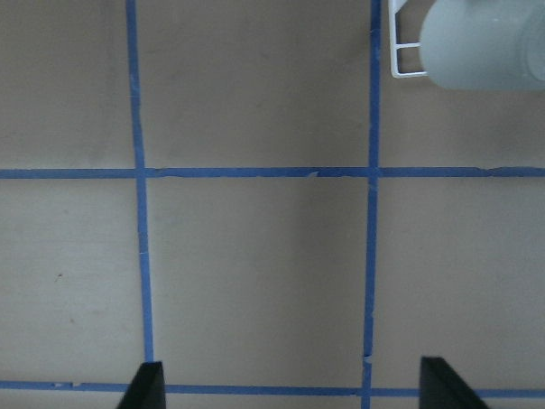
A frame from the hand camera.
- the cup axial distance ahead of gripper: 134 millimeters
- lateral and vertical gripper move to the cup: Right by 134 millimeters; up by 157 millimeters
